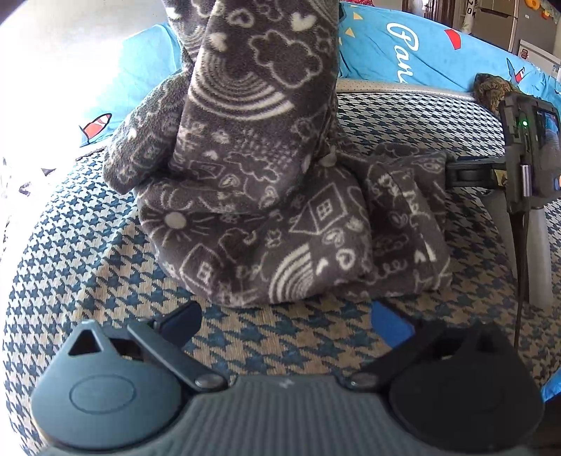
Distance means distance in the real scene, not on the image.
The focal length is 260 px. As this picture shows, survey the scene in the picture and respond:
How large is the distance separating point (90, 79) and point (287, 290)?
1.476 feet

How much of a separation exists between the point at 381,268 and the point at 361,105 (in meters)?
0.304

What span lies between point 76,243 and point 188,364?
25.1 cm

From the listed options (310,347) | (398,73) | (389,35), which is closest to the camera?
(310,347)

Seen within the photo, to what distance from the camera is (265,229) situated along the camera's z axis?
17.0 centimetres

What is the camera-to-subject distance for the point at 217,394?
0.054m

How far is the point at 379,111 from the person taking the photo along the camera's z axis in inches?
13.76

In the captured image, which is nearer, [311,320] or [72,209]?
[311,320]

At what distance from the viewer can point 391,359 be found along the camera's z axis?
2.66 inches

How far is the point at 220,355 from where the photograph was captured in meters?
0.157

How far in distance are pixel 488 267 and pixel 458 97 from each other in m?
0.464

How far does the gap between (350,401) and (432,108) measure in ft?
1.589

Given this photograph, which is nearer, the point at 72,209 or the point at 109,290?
the point at 109,290

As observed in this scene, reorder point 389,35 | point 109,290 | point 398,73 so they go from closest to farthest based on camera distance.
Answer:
point 109,290 → point 389,35 → point 398,73

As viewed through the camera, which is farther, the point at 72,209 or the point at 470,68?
the point at 470,68

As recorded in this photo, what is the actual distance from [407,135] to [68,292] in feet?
1.436

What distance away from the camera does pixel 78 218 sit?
0.237m

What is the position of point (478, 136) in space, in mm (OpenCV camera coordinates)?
(323, -177, 325)

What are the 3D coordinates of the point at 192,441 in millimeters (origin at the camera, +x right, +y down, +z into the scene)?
(-18, 39, 38)

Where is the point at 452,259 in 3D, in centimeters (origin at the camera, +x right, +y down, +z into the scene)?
(14.0, 1.5, 18.9)

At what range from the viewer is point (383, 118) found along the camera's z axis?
1.095 ft

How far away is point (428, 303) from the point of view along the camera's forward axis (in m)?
0.170

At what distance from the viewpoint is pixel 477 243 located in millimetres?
197
